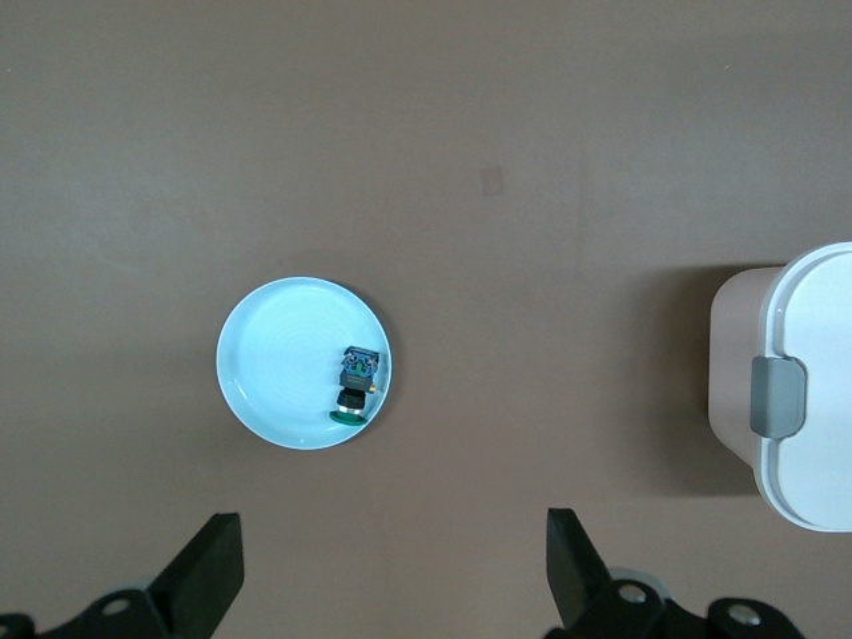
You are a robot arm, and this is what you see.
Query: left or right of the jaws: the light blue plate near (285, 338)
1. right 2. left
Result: 2
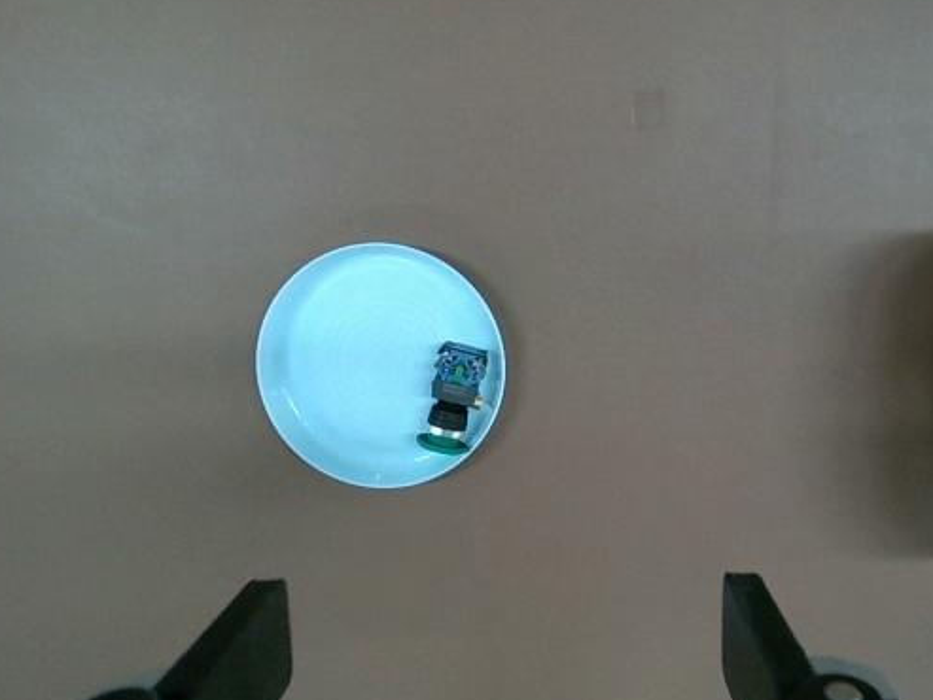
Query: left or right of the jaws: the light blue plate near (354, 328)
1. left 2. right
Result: 1
